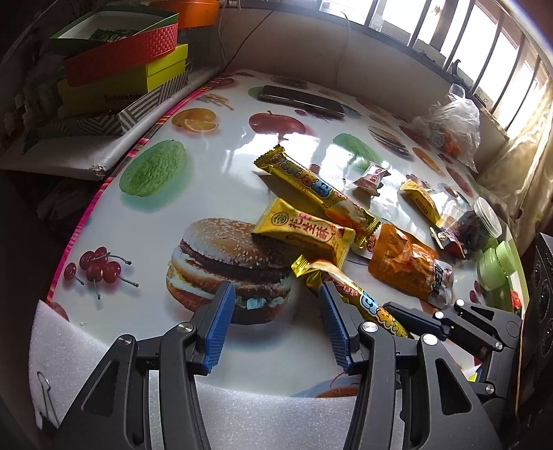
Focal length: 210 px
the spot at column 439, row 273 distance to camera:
0.169 m.
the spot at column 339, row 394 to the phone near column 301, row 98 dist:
0.432 m.
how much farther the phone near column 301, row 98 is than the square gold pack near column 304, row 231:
0.183 m.
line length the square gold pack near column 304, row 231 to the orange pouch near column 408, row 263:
0.107 m.
